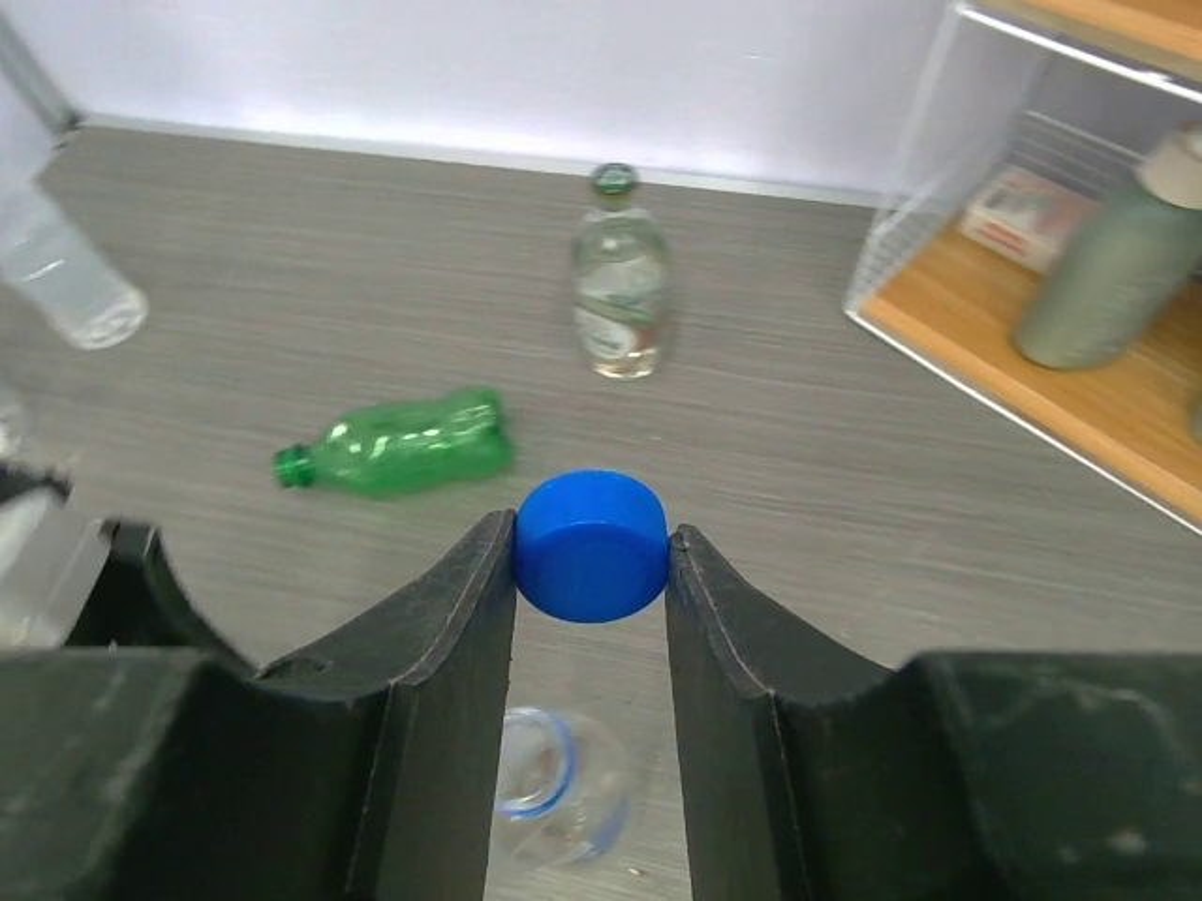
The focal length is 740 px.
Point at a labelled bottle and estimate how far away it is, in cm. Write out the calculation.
Location: (410, 445)
Opposite edges: (275, 471), (501, 427)
Span in pixels = √((501 − 275)² + (471 − 427)²) = 230 px
True span ≈ 15.5 cm
Depth = focal length × true span / span in pixels = 740 × 15.5 / 230 = 49.9 cm
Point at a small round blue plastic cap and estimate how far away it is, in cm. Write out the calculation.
Location: (590, 545)
Opposite edges: (515, 547), (667, 547)
Span in pixels = 667 − 515 = 152 px
True span ≈ 2.8 cm
Depth = focal length × true span / span in pixels = 740 × 2.8 / 152 = 13.6 cm
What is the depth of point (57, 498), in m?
0.203
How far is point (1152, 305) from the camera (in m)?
0.457
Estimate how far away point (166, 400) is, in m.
0.576
